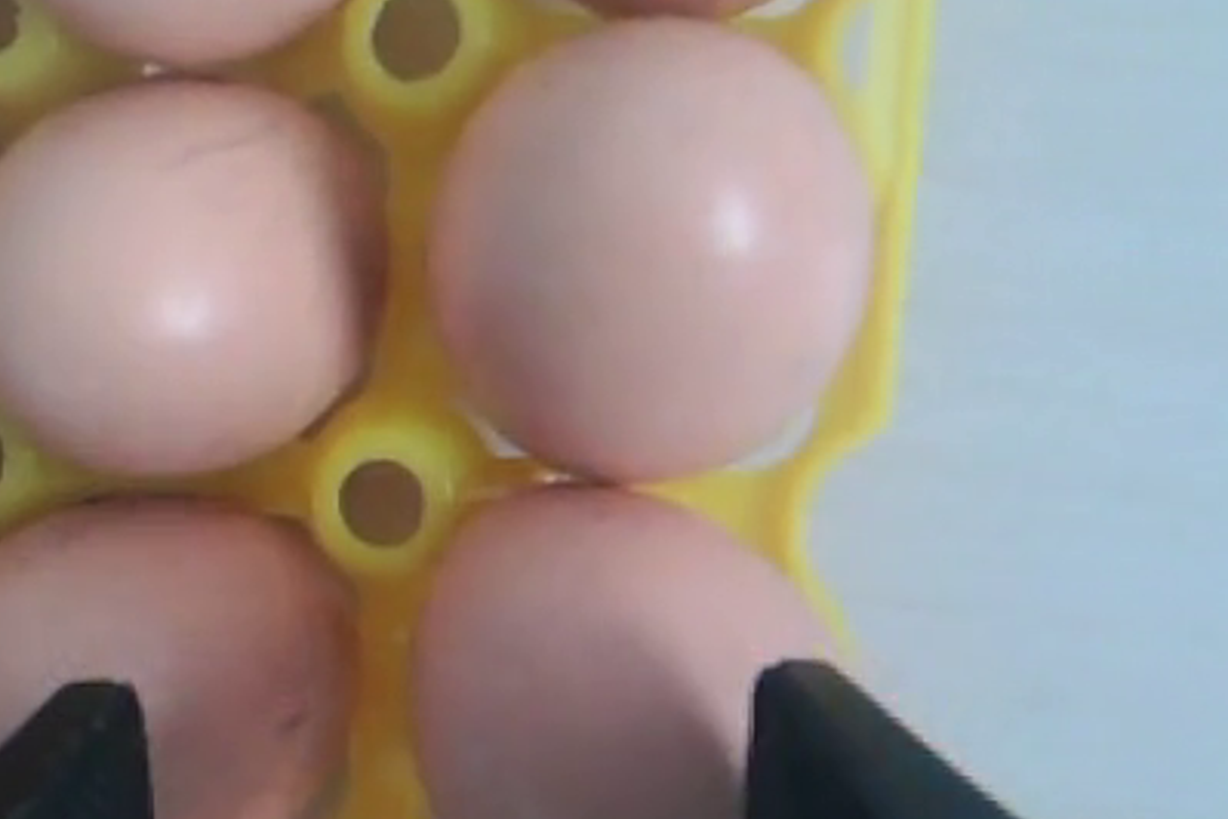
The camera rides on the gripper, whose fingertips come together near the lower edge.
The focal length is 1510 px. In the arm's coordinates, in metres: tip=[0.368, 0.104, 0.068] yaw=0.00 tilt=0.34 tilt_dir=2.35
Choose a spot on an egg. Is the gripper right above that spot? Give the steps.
Egg: pixel (654, 223)
Spot straight below the gripper: (491, 712)
Offset right in the picture ≈ 0.013 m
Offset up in the picture ≈ 0.045 m
Picture right, in the arm's axes = (cos(yaw), sin(yaw)) = (cos(0.00), sin(0.00)) = (1.000, 0.000)
Picture up, in the arm's axes = (-sin(yaw), cos(yaw)) = (0.000, 1.000)
Move = offset right × picture right + offset up × picture up = 0.013 × (1.000, 0.000) + 0.045 × (0.000, 1.000) = (0.013, 0.045) m
New position = tip + move = (0.368, 0.104) + (0.013, 0.045) = (0.381, 0.149) m
Distance to move = √(0.013² + 0.045²) = 0.047 m
Lined up (within 0.02 m)? 0.047 ≥ 0.02, so no
